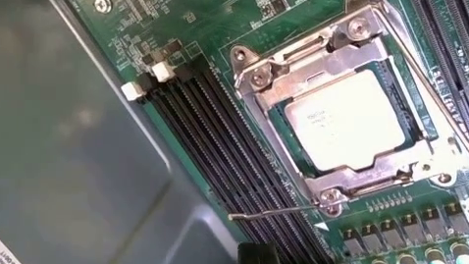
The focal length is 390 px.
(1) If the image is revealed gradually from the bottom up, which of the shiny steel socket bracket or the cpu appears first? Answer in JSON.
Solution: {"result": "the cpu"}
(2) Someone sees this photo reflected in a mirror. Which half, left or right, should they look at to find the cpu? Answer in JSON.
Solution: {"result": "left"}
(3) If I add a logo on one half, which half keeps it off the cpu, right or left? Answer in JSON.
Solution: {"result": "left"}
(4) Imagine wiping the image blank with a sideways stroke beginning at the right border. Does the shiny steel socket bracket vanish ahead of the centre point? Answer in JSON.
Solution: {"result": "yes"}
